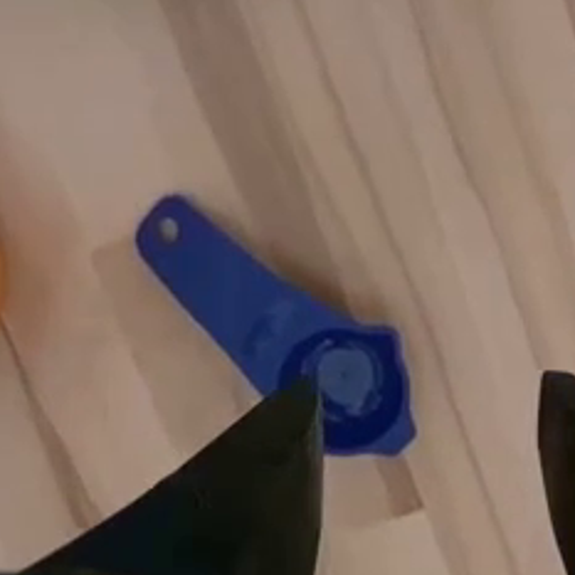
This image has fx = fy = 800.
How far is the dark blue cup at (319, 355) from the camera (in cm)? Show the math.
True size ≈ 13.6 cm
Endpoints: (149, 210), (414, 436)
Size in pixels = √((414 − 149)² + (436 − 210)²) = 348 px
Depth = focal length × true size ÷ size in pixels = 800 × 13.6 ÷ 348 = 31.3 cm
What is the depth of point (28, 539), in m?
0.35
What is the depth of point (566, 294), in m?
0.32
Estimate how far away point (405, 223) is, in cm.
31.6
